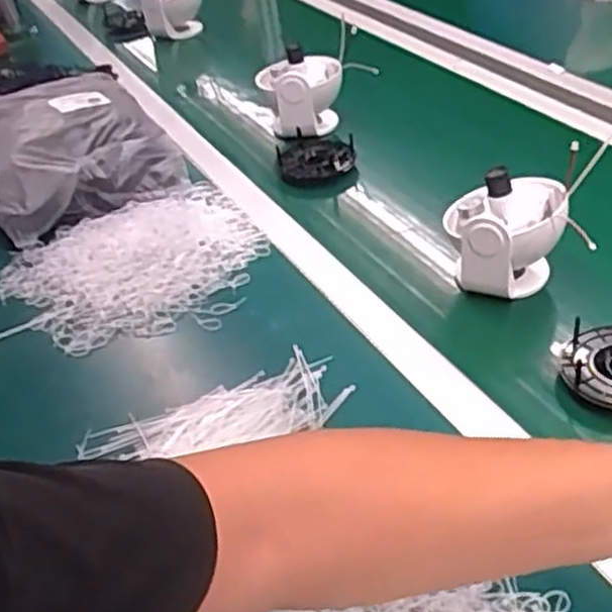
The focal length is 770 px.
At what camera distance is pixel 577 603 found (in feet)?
1.56

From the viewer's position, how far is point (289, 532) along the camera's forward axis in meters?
0.38

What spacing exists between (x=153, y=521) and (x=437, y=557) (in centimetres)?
15.2

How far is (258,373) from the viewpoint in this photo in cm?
68.3

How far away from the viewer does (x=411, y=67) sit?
1046 mm

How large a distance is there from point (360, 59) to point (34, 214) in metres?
0.46

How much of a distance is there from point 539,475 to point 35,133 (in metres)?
0.79

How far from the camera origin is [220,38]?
4.906ft

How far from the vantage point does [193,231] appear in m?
0.86

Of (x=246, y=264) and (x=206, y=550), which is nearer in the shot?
(x=206, y=550)

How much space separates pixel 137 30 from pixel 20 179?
704mm

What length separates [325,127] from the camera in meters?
1.10

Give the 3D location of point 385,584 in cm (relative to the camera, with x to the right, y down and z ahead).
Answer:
(4.2, 14.6, 39.3)

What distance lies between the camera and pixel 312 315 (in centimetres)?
73.8

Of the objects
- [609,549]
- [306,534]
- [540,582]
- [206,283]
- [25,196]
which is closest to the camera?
[306,534]

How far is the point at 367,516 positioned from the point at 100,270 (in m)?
0.53

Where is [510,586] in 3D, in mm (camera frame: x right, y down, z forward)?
(133, 182, 482)

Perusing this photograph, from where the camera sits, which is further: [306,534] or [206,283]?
[206,283]

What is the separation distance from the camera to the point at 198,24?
1462mm

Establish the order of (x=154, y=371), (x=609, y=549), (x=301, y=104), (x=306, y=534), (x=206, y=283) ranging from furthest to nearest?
(x=301, y=104)
(x=206, y=283)
(x=154, y=371)
(x=609, y=549)
(x=306, y=534)

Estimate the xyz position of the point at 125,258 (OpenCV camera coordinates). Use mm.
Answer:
(-191, -50, 832)

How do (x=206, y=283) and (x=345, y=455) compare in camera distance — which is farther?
(x=206, y=283)

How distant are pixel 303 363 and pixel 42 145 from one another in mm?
468
